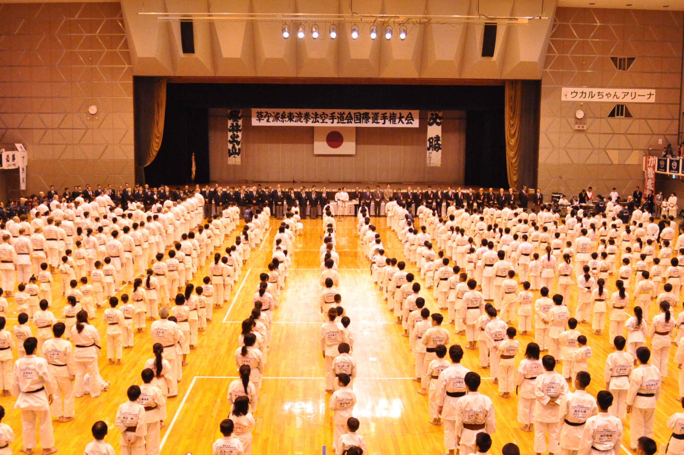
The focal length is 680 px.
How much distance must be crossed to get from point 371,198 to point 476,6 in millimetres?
9943

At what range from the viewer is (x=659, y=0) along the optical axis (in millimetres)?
30177

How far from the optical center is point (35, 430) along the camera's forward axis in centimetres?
911

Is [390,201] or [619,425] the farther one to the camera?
[390,201]

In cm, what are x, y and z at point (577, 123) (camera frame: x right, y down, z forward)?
(1153, -508, 3357)

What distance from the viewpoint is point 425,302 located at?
15859mm

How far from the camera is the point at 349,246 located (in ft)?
79.8

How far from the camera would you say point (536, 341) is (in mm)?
13850

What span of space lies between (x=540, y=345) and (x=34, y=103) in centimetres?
2803

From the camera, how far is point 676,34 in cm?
3321

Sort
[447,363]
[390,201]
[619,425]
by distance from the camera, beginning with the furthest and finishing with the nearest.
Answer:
[390,201]
[447,363]
[619,425]

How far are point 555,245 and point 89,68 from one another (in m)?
23.3

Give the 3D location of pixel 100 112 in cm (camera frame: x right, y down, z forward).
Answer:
(-1177, -561, 3278)

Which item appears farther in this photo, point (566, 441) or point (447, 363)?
point (447, 363)

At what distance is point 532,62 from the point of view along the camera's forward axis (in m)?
31.6

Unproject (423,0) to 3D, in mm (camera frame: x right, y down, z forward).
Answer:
(3634, -10190, 30643)

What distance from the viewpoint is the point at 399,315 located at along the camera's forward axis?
1533 cm

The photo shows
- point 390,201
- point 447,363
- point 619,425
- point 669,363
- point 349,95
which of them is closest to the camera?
point 619,425

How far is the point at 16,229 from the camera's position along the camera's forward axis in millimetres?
18632

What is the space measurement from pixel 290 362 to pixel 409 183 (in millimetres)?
28189

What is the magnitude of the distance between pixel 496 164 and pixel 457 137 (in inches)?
142

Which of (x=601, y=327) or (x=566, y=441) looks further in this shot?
(x=601, y=327)

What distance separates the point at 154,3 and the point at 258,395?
24326 mm
